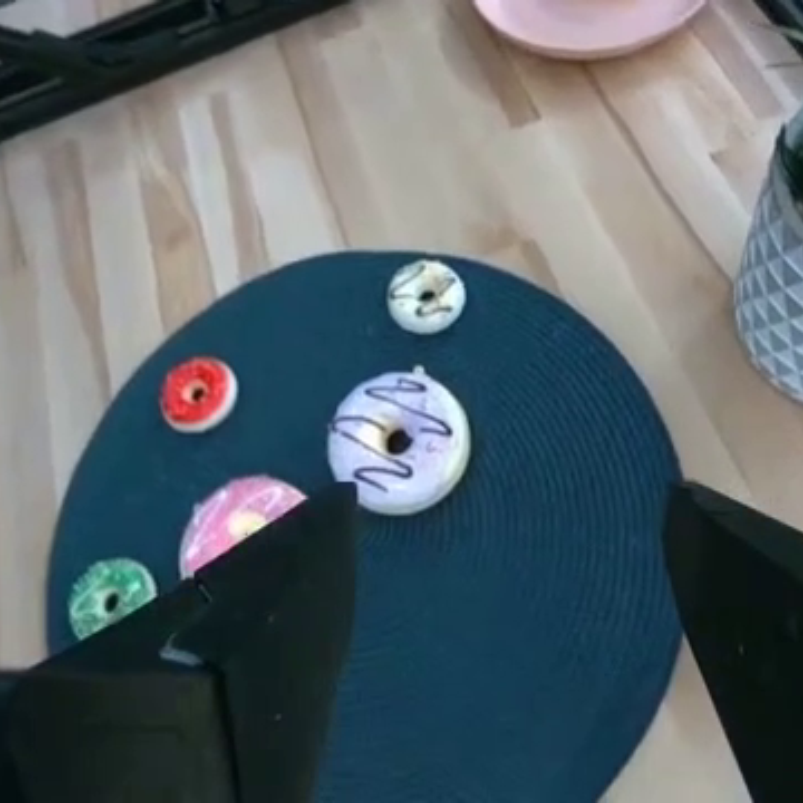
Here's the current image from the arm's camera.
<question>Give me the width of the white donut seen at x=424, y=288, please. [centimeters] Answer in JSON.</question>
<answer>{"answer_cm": 5.0}</answer>
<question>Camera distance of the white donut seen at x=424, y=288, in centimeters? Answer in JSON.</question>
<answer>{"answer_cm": 46.4}</answer>
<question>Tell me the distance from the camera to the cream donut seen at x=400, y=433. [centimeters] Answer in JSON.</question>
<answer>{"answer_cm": 42.5}</answer>
